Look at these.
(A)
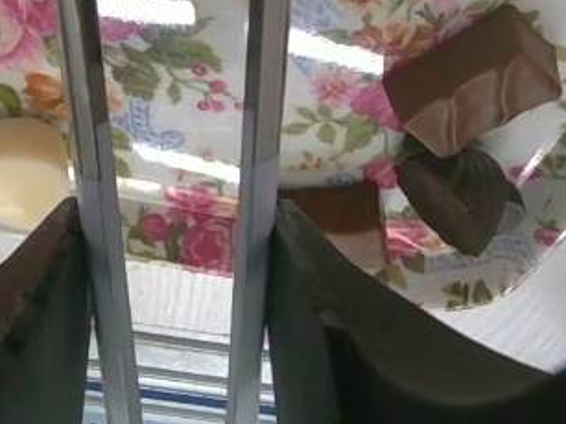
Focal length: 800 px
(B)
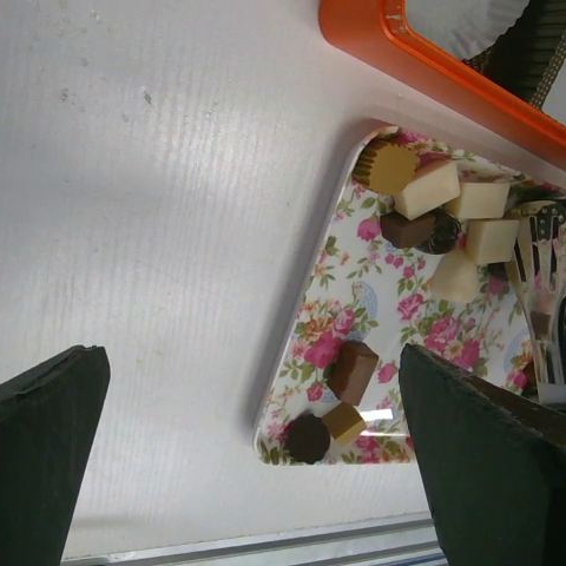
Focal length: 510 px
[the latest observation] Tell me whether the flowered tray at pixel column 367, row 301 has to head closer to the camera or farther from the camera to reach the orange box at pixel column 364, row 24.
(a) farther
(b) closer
b
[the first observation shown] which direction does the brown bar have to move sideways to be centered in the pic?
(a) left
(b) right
a
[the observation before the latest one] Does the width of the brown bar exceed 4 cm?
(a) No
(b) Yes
a
